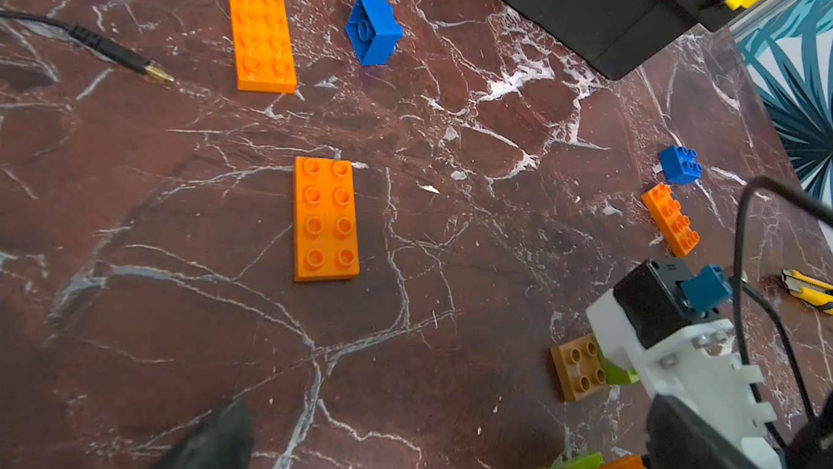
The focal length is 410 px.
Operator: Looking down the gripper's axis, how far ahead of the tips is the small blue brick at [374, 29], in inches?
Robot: Around 8.6 in.
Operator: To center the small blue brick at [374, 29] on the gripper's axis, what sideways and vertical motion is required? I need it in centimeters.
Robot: Left by 4.8 cm, up by 5.1 cm.
